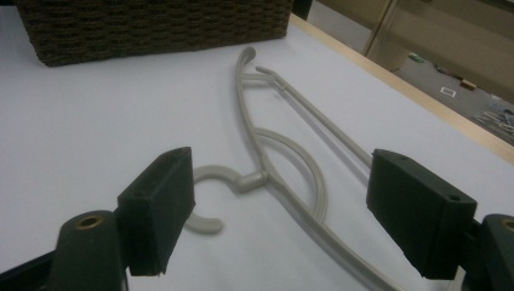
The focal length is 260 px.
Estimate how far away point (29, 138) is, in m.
0.239
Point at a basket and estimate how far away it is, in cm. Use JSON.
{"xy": [80, 30], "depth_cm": 31.3}
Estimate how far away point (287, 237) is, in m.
0.208
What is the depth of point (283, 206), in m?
0.228
